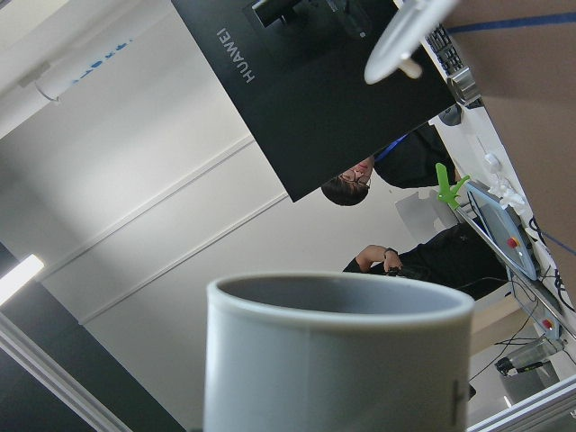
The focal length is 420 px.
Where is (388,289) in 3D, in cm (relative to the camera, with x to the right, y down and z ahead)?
(3.9, 2.9, 16.4)

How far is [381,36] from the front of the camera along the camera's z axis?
2.277 feet

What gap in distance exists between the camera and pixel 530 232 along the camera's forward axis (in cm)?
108.9

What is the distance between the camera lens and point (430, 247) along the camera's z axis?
6.445 feet

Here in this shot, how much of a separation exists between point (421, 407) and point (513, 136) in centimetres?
65.0

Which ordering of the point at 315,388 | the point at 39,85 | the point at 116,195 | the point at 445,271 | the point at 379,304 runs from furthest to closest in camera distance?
the point at 116,195 > the point at 39,85 > the point at 445,271 > the point at 379,304 > the point at 315,388

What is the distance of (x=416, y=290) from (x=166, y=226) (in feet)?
9.300

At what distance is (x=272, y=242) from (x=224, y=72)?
2198 mm

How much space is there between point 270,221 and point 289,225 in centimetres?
13.1

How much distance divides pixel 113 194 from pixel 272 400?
2.930 m

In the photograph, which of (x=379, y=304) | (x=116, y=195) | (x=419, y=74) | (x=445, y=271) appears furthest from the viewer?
(x=116, y=195)

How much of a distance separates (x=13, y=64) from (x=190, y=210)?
126.0cm

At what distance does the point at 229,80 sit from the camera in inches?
28.49

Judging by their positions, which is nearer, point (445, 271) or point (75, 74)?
point (445, 271)

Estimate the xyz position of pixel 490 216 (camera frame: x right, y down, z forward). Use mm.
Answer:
(617, 6, 1278)

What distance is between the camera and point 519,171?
0.697 m

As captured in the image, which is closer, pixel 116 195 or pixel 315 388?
pixel 315 388

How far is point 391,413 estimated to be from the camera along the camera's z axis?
0.102m

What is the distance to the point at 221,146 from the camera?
268.5 cm

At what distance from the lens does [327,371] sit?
100mm

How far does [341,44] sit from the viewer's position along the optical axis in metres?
0.700

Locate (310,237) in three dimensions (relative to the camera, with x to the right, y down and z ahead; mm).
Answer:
(144, 156, 2870)
